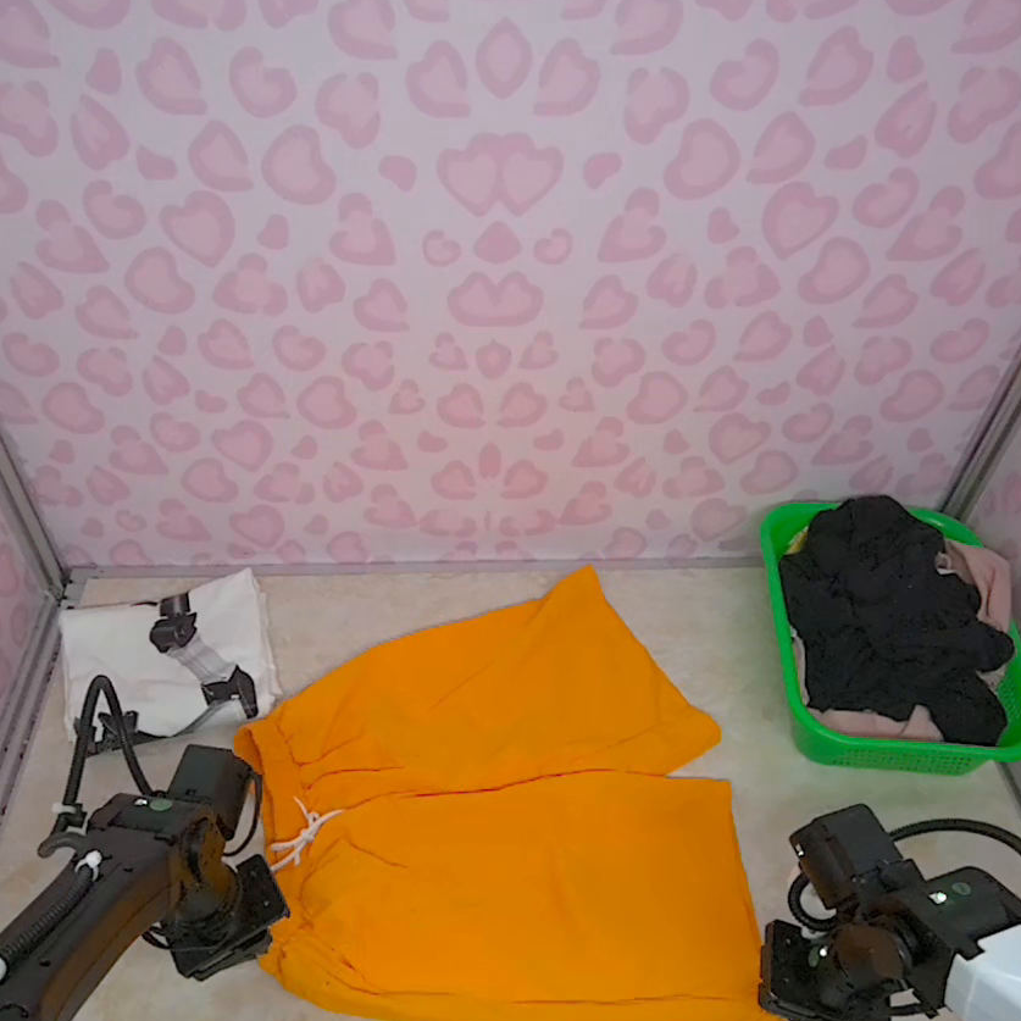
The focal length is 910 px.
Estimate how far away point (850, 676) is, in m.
1.02
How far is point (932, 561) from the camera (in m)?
1.06
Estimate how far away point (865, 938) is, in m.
0.61
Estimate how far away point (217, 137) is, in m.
0.86
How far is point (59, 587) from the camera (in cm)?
125.8
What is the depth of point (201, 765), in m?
0.73
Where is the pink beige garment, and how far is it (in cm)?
(991, 575), 105.5 cm
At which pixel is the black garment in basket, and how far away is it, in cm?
(886, 631), 102.0 cm
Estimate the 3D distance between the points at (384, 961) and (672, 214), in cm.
78.9
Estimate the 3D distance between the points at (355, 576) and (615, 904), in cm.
55.8
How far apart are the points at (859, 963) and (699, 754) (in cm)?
40.1
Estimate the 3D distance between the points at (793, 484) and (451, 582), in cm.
45.9
